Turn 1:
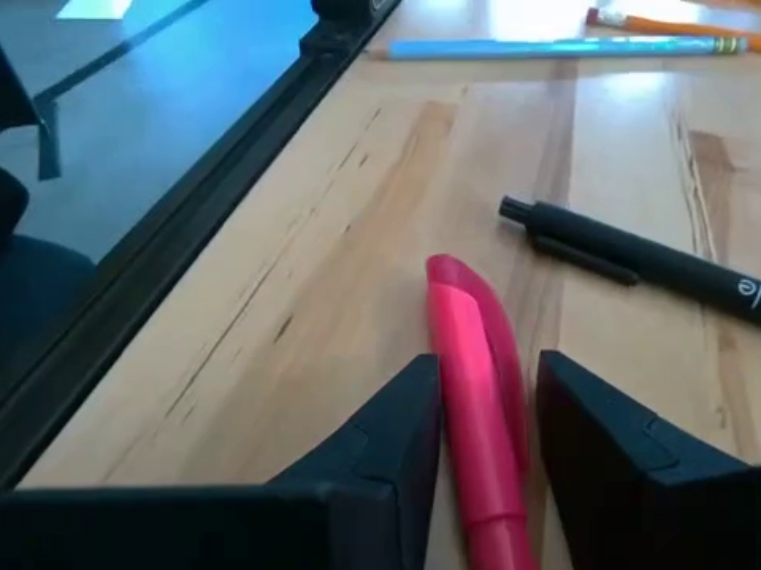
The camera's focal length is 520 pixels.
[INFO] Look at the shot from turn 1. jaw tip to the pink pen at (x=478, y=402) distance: 0.5 in
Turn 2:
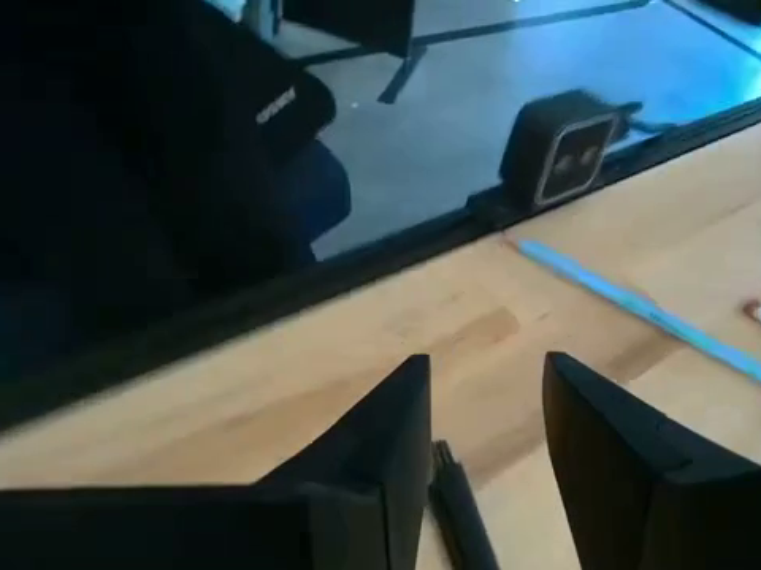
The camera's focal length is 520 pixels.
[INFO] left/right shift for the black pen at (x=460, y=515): 0.1 in to the left
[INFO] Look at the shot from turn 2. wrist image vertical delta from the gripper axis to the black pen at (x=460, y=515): 2.8 in down
